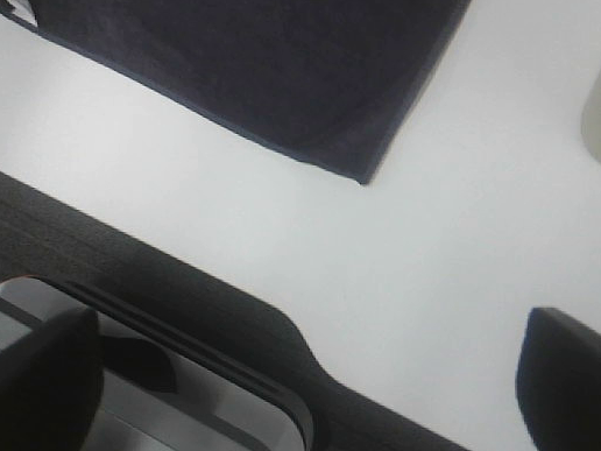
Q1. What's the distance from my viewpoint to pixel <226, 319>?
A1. 117.0 cm

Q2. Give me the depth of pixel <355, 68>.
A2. 39.6 cm

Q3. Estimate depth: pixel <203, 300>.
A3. 117.9 cm

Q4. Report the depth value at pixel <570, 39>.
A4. 38.2 cm

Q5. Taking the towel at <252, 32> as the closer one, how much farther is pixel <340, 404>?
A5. 72.1 cm

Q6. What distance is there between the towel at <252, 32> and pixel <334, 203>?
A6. 13.6 cm

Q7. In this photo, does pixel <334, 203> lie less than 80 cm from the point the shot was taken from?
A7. Yes

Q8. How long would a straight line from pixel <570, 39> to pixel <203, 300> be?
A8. 92.1 cm

